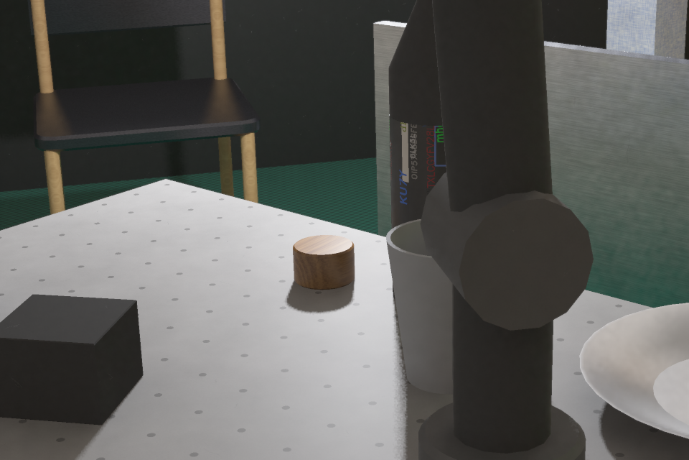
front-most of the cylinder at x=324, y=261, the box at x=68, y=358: box
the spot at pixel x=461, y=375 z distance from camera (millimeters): 752
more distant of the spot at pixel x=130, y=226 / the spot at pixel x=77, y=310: spot at pixel x=130, y=226
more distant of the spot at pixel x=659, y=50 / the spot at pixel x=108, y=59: spot at pixel x=108, y=59
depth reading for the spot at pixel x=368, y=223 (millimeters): 3411
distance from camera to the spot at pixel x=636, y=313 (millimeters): 963
